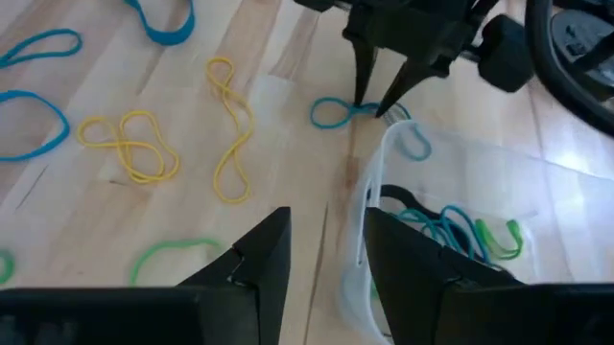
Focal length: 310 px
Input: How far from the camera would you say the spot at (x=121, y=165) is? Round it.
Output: Approx. 0.24 metres.
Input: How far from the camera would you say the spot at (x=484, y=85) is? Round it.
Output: Approx. 0.36 metres.
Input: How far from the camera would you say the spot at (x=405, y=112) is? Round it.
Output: Approx. 0.32 metres.
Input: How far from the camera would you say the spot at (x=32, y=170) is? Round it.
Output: Approx. 0.22 metres.
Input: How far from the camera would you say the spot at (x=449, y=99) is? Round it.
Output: Approx. 0.34 metres.
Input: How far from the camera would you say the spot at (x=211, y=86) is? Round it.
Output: Approx. 0.28 metres.
